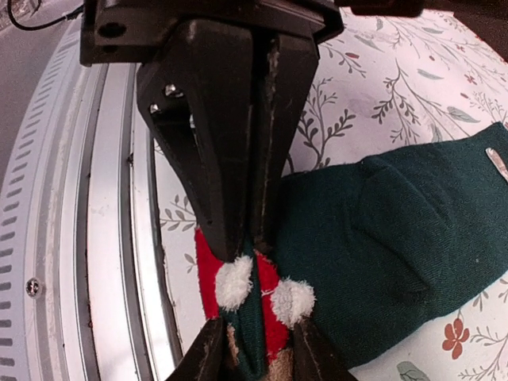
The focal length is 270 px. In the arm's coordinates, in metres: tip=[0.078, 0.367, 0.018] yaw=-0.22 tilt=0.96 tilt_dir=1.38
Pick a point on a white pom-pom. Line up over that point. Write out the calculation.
White pom-pom: pixel (233, 285)
Spot straight below the gripper: (259, 327)
Offset right in the picture ≈ -0.007 m
Offset up in the picture ≈ 0.015 m
Picture right, in the arm's axes = (cos(yaw), sin(yaw)) = (cos(-0.22), sin(-0.22)) = (0.976, -0.218)
Picture up, in the arm's axes = (-sin(yaw), cos(yaw)) = (0.218, 0.976)
Move = offset right × picture right + offset up × picture up = -0.007 × (0.976, -0.218) + 0.015 × (0.218, 0.976) = (-0.004, 0.016) m
Target = tip + move = (0.078, 0.367) + (-0.004, 0.016) = (0.074, 0.383) m
Length of the move = √((-0.004)² + 0.016²) = 0.016 m
Lined up to begin with (within 0.02 m)? 0.016 < 0.02, so yes
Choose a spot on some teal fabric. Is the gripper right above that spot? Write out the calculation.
Teal fabric: pixel (395, 236)
Spot straight below the gripper: (259, 327)
Offset right in the picture ≈ 0.056 m
Offset up in the picture ≈ 0.030 m
Picture right, in the arm's axes = (cos(yaw), sin(yaw)) = (cos(-0.22), sin(-0.22)) = (0.976, -0.218)
Picture up, in the arm's axes = (-sin(yaw), cos(yaw)) = (0.218, 0.976)
Move = offset right × picture right + offset up × picture up = 0.056 × (0.976, -0.218) + 0.030 × (0.218, 0.976) = (0.061, 0.017) m
Target = tip + move = (0.078, 0.367) + (0.061, 0.017) = (0.139, 0.384) m
Length of the move = √(0.061² + 0.017²) = 0.063 m
Lined up (within 0.02 m)? 0.063 ≥ 0.02, so no
